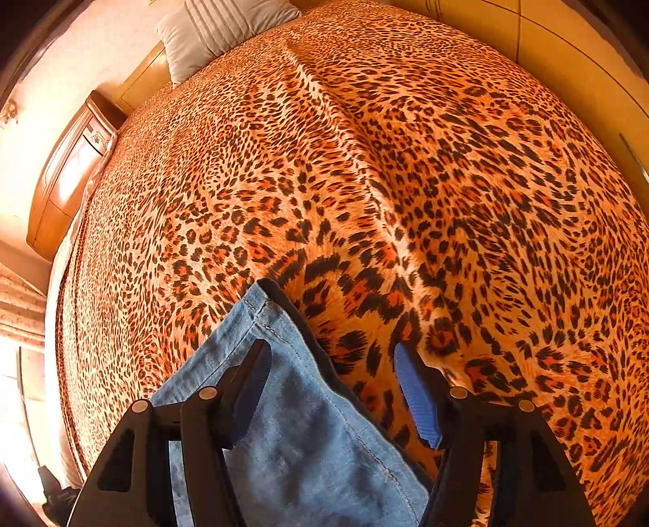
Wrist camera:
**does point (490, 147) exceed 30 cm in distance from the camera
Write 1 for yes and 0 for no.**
0

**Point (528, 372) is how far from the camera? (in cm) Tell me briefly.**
Somewhere near 10.5 cm.

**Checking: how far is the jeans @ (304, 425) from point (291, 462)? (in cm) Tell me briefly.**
I get 3.1 cm.

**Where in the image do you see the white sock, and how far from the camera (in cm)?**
I'd need a view that shows the white sock, and this one doesn't.

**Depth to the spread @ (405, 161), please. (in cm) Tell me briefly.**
Around 17.1 cm.

